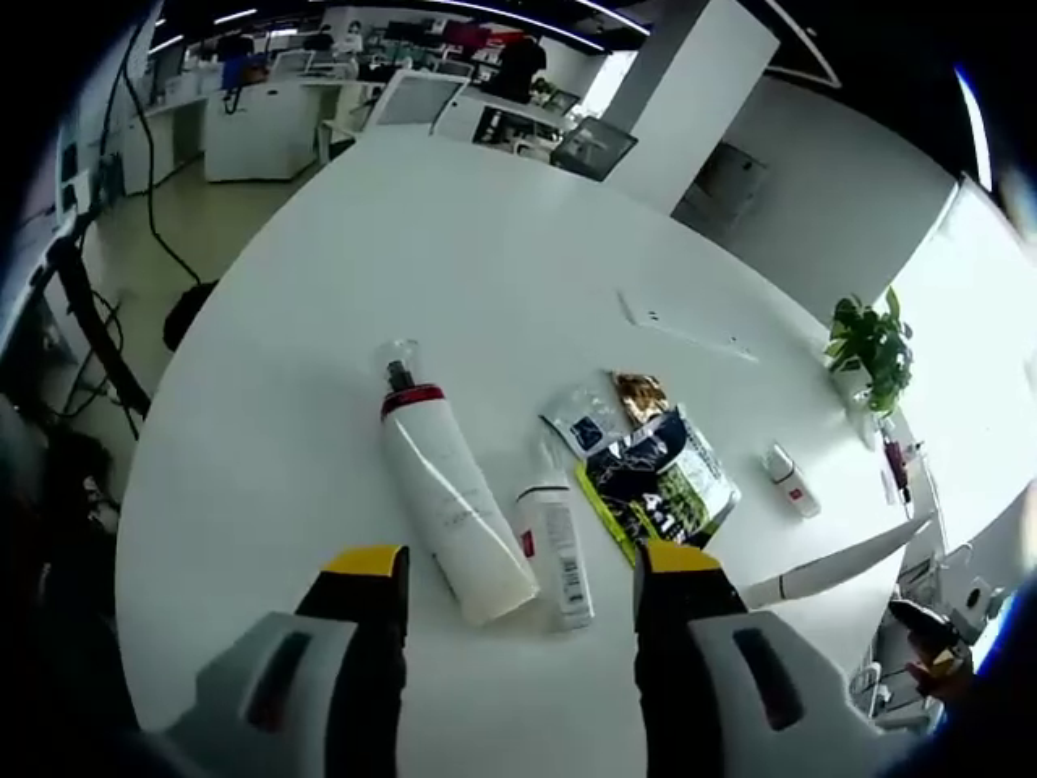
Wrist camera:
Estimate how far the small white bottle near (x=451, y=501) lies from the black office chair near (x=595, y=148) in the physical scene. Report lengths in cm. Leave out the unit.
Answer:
213.8
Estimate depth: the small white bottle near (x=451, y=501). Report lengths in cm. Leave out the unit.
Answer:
15.9
